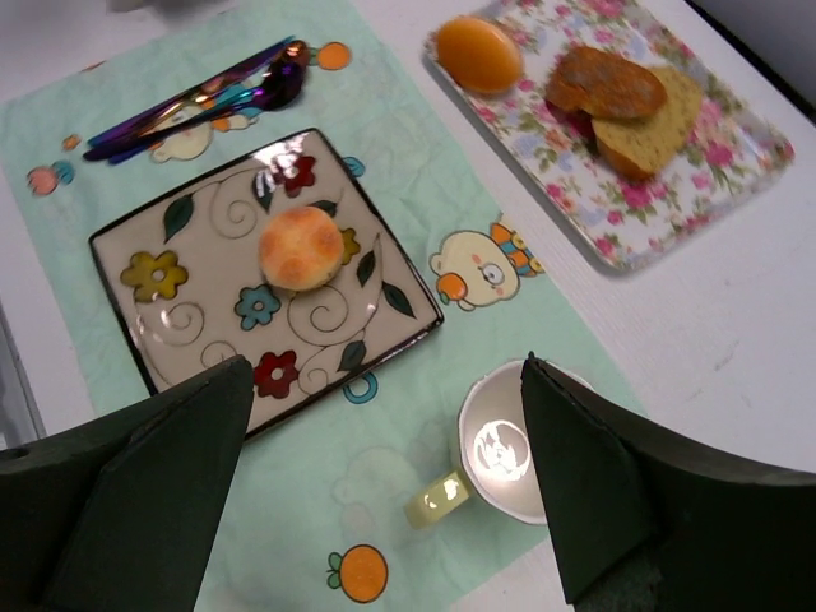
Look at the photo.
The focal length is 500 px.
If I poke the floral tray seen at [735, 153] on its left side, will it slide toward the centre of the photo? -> no
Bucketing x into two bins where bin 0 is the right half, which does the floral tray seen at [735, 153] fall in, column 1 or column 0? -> column 0
